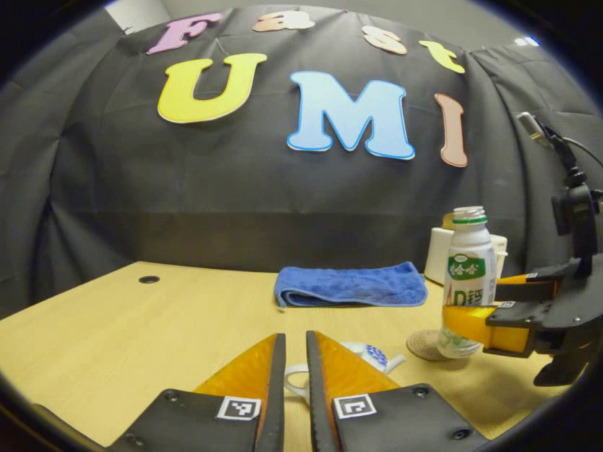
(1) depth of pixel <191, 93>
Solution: 55.6 centimetres
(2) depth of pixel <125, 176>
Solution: 54.8 centimetres
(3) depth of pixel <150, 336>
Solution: 26.4 centimetres
